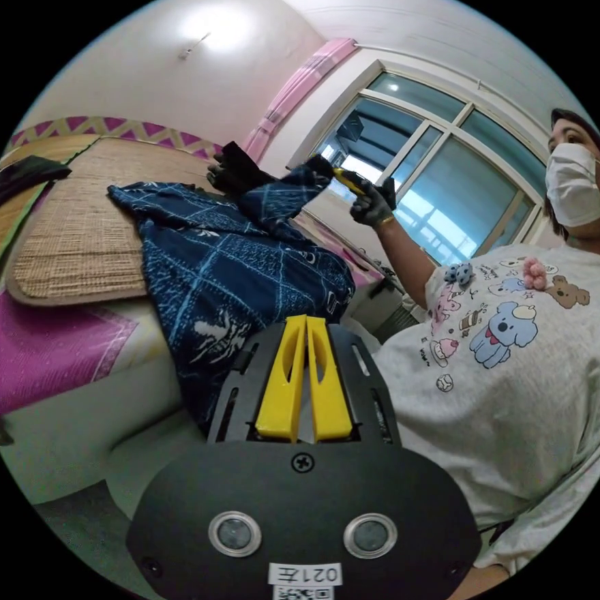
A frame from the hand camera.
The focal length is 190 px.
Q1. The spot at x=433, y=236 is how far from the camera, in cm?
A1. 120 cm

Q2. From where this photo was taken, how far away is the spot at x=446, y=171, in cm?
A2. 103 cm

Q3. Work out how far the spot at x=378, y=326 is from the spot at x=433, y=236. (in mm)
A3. 831 mm

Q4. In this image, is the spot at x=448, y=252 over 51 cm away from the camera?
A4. yes

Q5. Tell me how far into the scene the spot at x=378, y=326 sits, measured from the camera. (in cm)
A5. 129 cm

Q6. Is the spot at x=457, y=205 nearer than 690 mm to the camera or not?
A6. no

